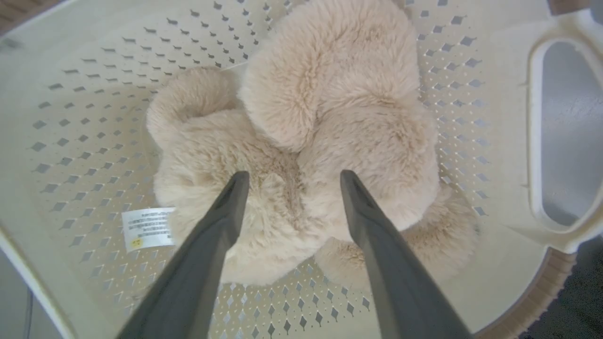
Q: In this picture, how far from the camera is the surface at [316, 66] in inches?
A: roughly 5.5 in
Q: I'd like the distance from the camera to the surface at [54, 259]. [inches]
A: roughly 5.3 in
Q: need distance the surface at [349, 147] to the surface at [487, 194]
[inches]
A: roughly 4.1 in
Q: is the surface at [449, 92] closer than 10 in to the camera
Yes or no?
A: yes
